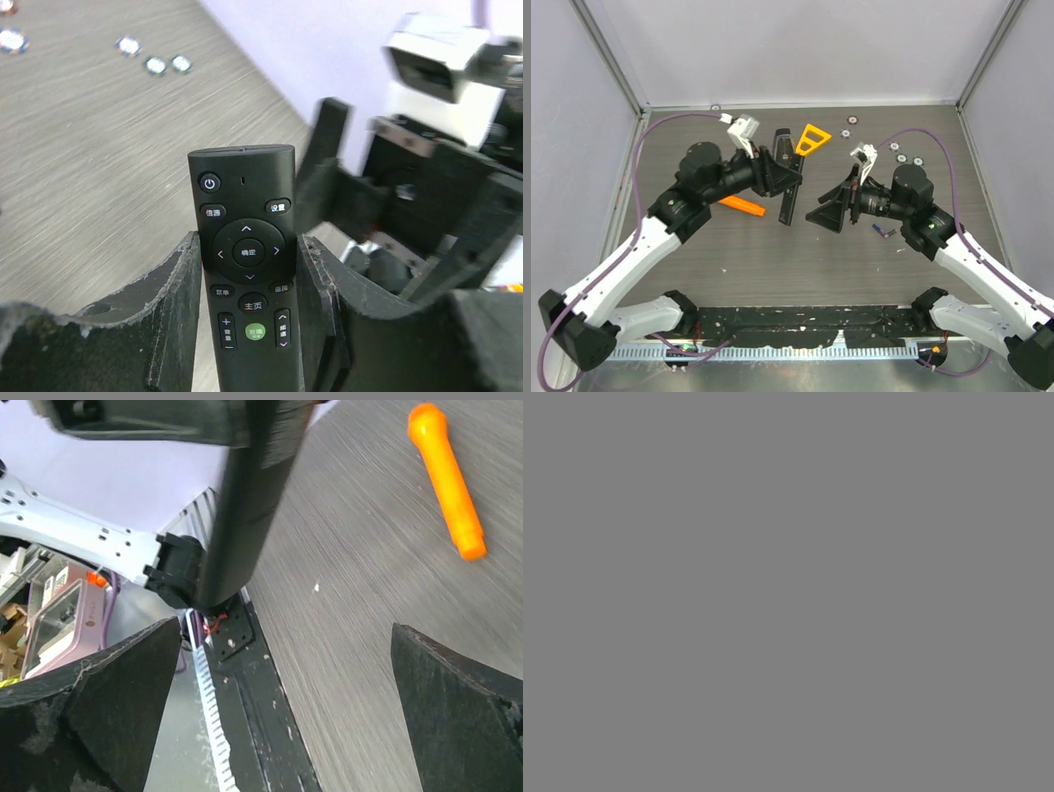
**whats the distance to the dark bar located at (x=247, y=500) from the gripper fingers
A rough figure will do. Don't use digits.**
two inches

